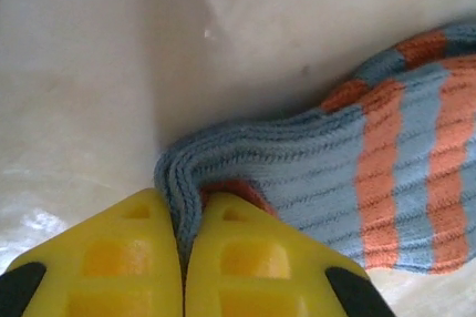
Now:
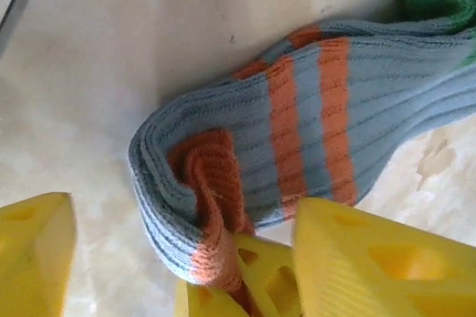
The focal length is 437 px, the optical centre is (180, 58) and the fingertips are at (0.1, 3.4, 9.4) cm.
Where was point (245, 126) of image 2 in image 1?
[323, 171]
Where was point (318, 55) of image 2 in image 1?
[442, 82]
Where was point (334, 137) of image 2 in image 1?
[443, 180]
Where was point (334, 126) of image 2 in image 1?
[445, 167]
